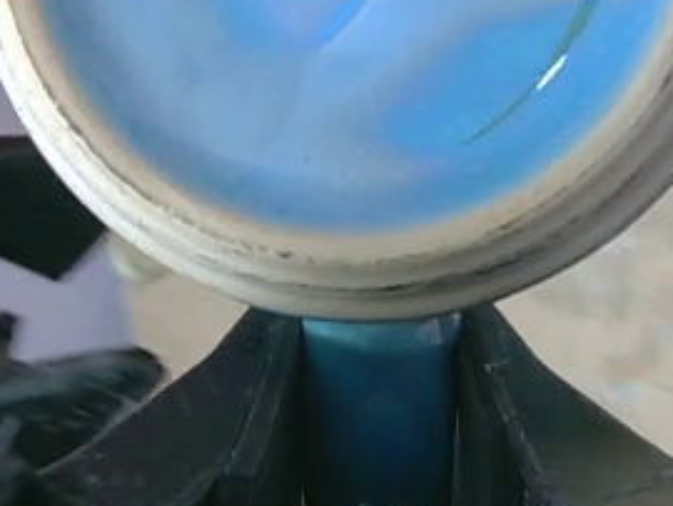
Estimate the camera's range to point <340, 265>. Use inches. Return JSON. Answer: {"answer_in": 3.5}
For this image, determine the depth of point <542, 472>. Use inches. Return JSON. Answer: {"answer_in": 3.0}
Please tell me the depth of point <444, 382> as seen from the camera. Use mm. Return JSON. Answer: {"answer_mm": 114}
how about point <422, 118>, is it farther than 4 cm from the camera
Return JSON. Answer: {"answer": true}
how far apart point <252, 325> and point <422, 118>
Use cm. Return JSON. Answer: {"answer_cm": 4.0}
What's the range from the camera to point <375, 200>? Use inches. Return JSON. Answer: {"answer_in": 3.6}
